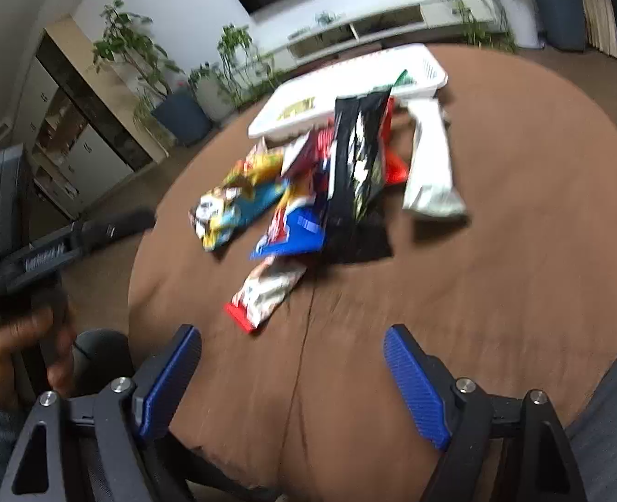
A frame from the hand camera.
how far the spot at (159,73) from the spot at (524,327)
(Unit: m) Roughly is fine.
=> 2.73 m.
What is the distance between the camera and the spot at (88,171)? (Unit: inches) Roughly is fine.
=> 112 in.
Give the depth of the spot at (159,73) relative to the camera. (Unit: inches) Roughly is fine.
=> 73 in.
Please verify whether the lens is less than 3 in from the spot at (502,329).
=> No.
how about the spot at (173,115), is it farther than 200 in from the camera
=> No.
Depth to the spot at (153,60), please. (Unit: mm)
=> 1770 mm.
